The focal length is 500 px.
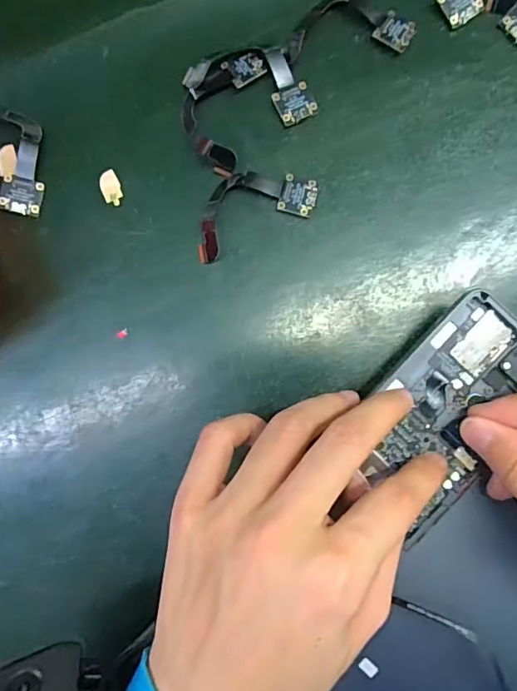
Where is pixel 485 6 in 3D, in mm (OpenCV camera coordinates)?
(120, -179, 265)

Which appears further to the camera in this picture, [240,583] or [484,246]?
[484,246]

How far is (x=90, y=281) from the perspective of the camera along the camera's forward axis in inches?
10.54

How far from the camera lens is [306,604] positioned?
163 millimetres

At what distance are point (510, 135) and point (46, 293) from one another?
26.1 cm

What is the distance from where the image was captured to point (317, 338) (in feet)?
0.863

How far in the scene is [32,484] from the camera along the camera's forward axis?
0.266 metres

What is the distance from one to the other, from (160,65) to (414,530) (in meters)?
0.269

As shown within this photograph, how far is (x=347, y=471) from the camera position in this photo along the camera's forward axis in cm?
18.8

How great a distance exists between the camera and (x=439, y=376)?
23.7cm

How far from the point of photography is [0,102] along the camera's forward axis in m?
0.266

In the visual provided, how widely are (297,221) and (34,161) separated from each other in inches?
5.68

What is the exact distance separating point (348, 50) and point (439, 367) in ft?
0.572

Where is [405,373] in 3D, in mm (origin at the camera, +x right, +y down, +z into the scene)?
(70, 13, 238)

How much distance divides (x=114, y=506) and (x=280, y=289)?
145 mm

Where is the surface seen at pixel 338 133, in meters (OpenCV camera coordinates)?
(0.043, -0.114, 0.269)

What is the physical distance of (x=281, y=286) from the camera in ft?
0.870

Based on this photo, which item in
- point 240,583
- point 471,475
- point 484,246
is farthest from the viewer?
point 484,246

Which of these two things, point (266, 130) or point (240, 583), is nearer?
point (240, 583)

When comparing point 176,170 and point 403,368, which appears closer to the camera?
point 403,368

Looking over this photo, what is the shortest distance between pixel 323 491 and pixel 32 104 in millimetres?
247

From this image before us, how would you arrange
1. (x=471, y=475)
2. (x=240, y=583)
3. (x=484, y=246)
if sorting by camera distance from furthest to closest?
(x=484, y=246)
(x=471, y=475)
(x=240, y=583)

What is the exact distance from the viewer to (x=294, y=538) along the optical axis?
0.560ft
